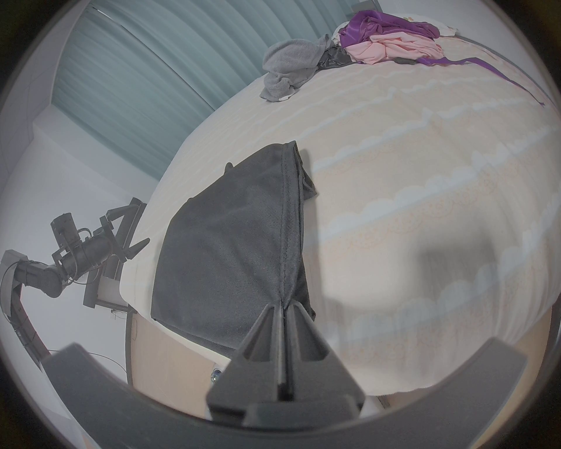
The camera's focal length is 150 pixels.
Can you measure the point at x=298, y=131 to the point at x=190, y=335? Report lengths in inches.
12
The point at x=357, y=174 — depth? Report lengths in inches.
5
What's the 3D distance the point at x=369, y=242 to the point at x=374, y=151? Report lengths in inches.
4
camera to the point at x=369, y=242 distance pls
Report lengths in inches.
4
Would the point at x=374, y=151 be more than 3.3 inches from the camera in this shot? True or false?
True
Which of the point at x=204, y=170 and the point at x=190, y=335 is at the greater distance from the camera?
point at x=204, y=170
